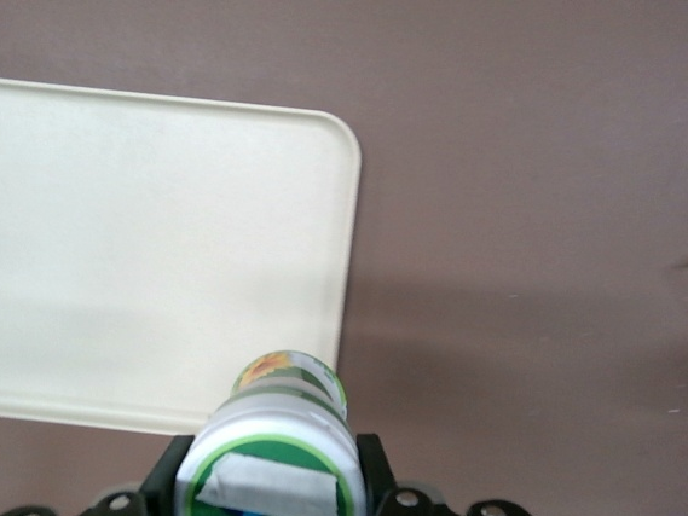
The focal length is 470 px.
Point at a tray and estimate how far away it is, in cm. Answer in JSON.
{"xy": [120, 247], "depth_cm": 36.7}
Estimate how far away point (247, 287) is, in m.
0.371
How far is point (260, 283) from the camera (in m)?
0.370
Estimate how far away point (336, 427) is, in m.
0.133
